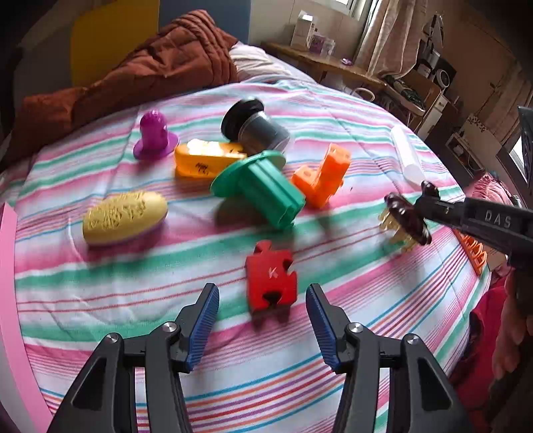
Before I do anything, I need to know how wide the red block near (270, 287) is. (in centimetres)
3.2 centimetres
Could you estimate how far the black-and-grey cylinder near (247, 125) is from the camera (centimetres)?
18.1 centimetres
